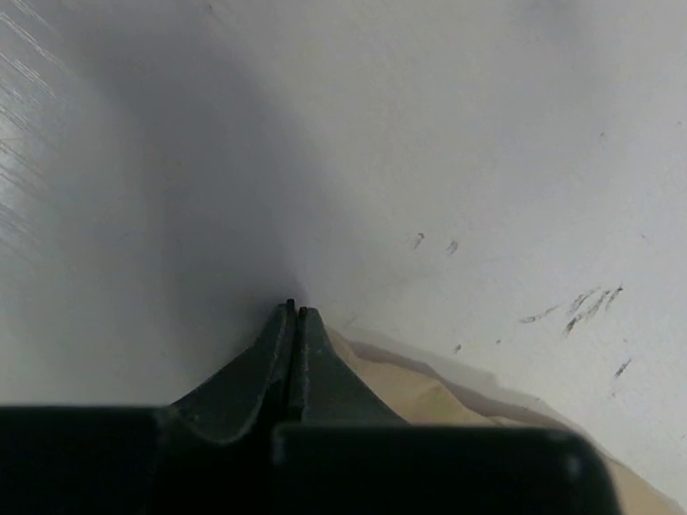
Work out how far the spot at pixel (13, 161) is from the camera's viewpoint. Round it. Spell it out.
eleven centimetres
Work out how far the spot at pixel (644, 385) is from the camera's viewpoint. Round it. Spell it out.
twenty-four centimetres
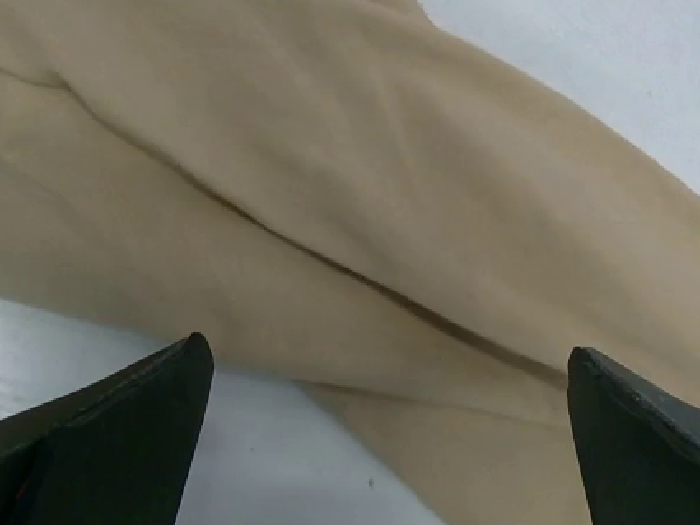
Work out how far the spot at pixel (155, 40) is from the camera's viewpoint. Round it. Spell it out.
nineteen centimetres
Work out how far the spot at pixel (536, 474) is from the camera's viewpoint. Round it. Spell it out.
twenty-seven centimetres
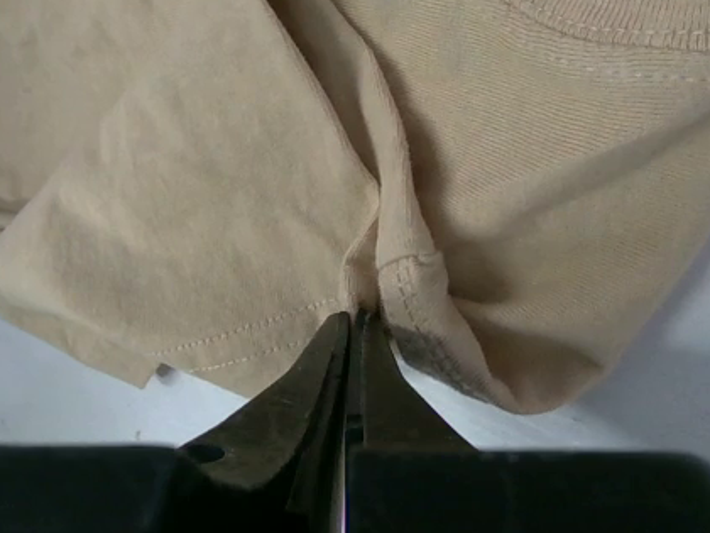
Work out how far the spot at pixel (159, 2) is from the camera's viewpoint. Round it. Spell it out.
eighteen centimetres
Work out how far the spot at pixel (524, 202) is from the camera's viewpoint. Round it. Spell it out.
thirteen centimetres
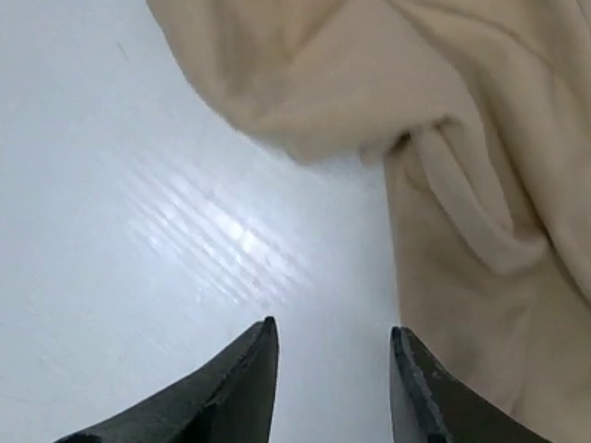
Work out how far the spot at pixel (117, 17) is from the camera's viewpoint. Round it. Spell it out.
twenty-six centimetres
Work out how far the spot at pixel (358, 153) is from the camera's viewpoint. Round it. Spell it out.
twenty-five centimetres
